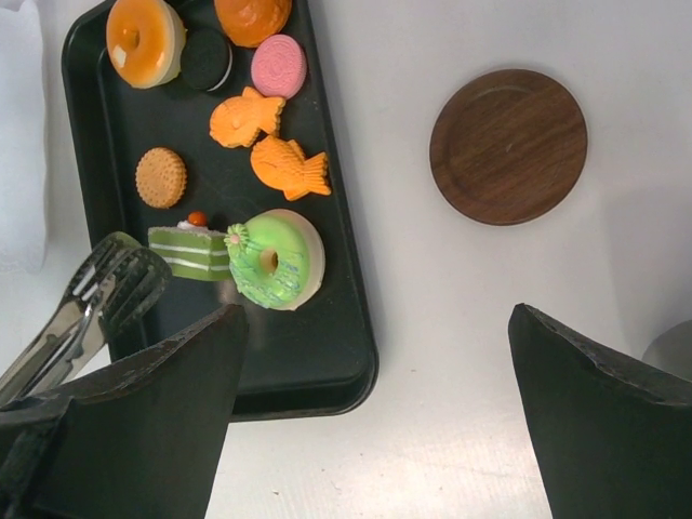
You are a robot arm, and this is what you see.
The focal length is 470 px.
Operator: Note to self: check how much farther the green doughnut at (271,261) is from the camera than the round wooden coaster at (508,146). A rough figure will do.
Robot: ~0.06 metres
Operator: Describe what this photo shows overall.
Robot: A dark tray holding an assortment of pastry-like items, including doughnuts, cookies, fish shapes and a slice of cake, sits on a pale surface. Metal tongs reach over the tray's edge, and a round wooden disc lies to the right. Two dark gripper fingers come in from the bottom of the view.
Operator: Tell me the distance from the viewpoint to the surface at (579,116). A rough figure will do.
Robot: ~0.24 metres
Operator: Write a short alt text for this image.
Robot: Colourful pastry-like items on a black tray beside a round wooden disc, seen from above between two dark gripper fingers.
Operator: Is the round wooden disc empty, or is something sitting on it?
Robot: The round wooden disc is empty.
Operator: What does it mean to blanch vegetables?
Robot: Boil them briefly, then cool them quickly in ice water.
